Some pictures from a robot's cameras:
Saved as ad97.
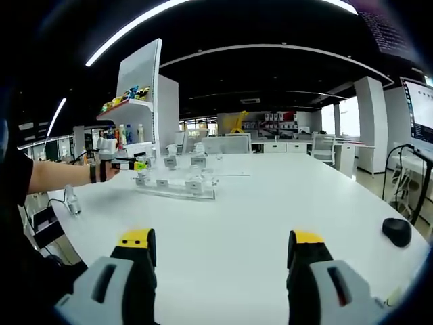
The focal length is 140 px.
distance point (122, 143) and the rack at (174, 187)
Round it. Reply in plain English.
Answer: Somewhere around 90 cm.
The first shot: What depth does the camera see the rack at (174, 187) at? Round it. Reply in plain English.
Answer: I'd estimate 42 cm.
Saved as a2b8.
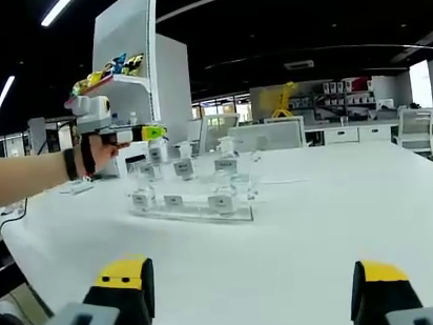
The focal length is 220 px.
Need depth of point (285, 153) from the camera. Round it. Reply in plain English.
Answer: 107 cm, roughly.
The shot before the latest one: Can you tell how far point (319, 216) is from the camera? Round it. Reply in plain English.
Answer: About 25 cm from the camera.
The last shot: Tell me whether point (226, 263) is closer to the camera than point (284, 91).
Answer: Yes
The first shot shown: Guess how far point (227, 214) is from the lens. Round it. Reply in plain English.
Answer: The camera is 32 cm from point (227, 214).
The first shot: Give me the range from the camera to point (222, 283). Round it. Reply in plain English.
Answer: 14 cm from the camera.
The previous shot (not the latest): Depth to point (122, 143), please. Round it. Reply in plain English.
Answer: About 96 cm.
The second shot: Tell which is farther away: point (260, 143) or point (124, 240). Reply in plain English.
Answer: Point (260, 143), it's more distant.
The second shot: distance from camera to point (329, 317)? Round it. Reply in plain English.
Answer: 15 cm.
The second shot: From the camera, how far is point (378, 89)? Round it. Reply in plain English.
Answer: Somewhere near 458 cm.
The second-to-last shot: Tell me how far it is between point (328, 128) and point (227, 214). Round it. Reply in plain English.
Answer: roughly 638 cm
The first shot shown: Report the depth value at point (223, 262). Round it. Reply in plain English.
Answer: I'd estimate 18 cm.
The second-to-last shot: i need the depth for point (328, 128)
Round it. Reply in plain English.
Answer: About 462 cm.
